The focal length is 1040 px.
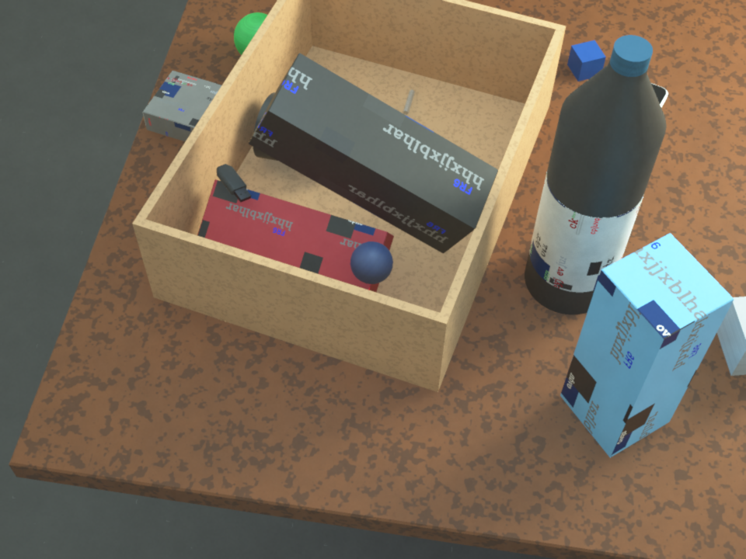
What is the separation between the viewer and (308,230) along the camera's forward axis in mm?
1003

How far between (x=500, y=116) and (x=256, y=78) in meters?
0.282

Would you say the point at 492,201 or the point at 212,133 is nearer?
the point at 492,201

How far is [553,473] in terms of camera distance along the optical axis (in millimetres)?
939

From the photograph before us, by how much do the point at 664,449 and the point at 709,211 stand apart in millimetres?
295

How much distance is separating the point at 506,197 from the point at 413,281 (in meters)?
0.125

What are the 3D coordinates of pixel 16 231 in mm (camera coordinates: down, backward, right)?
(-85, -1854, -633)

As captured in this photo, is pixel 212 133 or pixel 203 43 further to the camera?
pixel 203 43

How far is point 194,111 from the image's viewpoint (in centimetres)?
115.0

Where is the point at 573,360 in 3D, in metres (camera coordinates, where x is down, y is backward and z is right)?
(0.072, -0.928, 0.178)

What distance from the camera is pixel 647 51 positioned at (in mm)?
806

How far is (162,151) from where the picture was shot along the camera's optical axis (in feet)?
3.793

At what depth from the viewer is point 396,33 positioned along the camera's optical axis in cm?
118.6

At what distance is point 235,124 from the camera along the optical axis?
108.9 cm

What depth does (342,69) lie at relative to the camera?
122.8 cm

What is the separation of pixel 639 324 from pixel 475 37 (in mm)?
468

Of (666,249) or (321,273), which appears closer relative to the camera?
(666,249)
